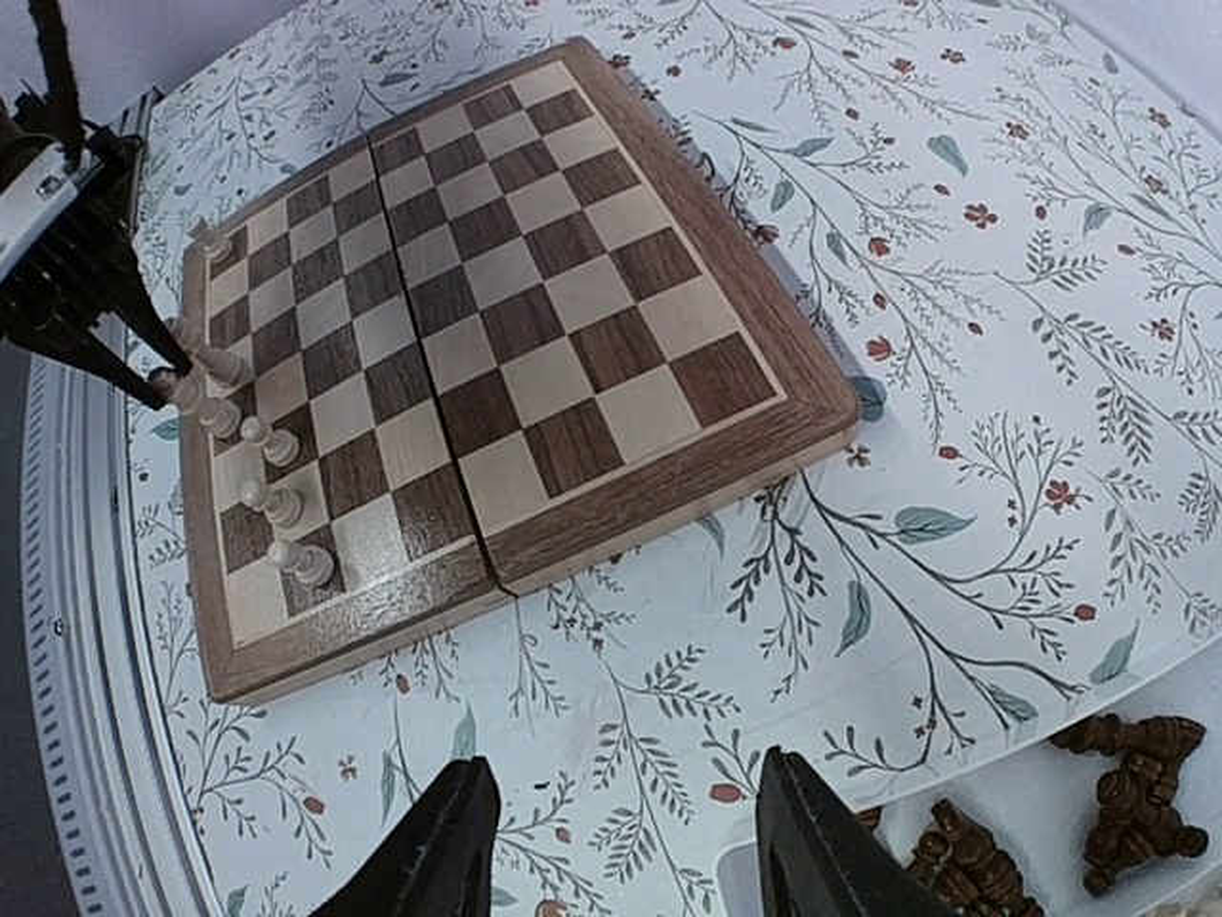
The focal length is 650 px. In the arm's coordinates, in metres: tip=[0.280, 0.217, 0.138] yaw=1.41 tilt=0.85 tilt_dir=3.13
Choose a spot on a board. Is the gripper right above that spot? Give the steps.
Board: at (527, 354)
Spot straight below the gripper: (687, 744)
Gap right in the picture ~ -0.051 m
Gap up in the picture ~ 0.148 m
Picture right, in the arm's axes = (cos(yaw), sin(yaw)) = (cos(1.41), sin(1.41)) = (0.160, 0.987)
Picture up, in the arm's axes = (-sin(yaw), cos(yaw)) = (-0.987, 0.160)
Move = gap right * picture right + gap up * picture up = -0.051 * (0.160, 0.987) + 0.148 * (-0.987, 0.160) = (-0.154, -0.027) m
New position = tip + move = (0.280, 0.217) + (-0.154, -0.027) = (0.126, 0.190) m
Length of the move = sqrt((-0.154)**2 + (-0.027)**2) = 0.156 m
Lined up (within 0.02 m)? 0.156 >= 0.02, so no
